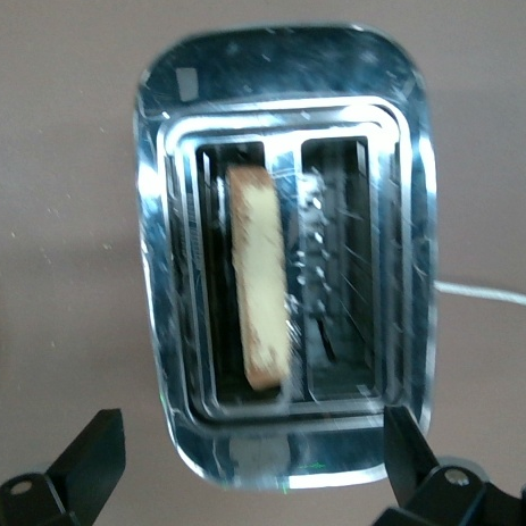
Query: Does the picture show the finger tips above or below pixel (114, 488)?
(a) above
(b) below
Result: (a) above
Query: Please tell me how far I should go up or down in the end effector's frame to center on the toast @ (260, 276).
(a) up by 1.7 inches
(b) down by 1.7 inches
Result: (a) up by 1.7 inches
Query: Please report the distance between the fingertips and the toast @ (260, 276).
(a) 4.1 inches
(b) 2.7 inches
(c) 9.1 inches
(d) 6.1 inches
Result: (b) 2.7 inches
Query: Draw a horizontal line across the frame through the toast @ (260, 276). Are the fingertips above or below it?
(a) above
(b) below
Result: (b) below
